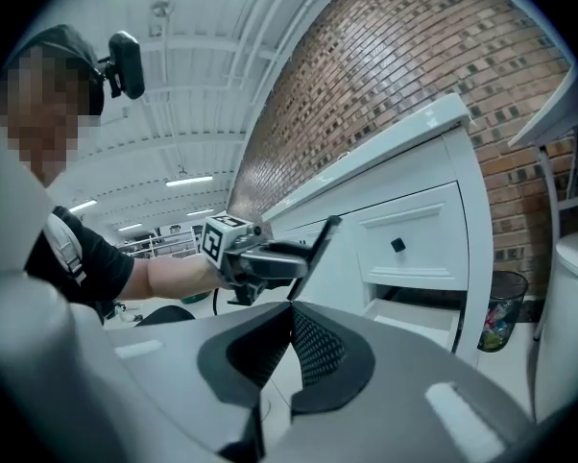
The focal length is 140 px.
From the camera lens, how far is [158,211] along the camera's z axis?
392.9 centimetres

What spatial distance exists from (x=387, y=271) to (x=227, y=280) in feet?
1.27

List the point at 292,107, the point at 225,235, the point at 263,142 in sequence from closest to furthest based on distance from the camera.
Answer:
the point at 225,235, the point at 292,107, the point at 263,142

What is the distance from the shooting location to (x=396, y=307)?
0.35 metres

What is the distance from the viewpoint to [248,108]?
218.6 centimetres

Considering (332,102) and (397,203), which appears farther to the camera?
(332,102)

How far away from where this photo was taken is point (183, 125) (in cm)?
217.6

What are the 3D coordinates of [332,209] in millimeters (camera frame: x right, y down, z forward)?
(149, -74, 479)

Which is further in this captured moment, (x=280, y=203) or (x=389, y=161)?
(x=280, y=203)

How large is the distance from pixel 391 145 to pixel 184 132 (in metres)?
3.75

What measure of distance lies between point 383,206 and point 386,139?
0.16 meters

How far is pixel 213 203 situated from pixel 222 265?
5.27 metres

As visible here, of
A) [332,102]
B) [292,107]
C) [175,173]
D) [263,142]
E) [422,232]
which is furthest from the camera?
[175,173]

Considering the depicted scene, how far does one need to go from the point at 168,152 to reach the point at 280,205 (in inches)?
147.44

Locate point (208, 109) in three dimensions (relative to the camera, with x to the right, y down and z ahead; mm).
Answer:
(-1490, -2248, 2027)

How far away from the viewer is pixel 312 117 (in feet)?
3.66

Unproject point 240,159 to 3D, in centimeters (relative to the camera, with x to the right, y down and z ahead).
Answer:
(-123.5, -181.9, 338.1)

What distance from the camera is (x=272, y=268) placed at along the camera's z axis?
0.19 m

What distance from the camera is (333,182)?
42.0 centimetres

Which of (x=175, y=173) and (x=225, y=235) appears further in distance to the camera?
(x=175, y=173)

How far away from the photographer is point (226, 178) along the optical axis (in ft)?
13.94

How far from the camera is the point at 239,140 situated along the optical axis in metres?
2.89

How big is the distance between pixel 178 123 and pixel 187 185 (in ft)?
7.13
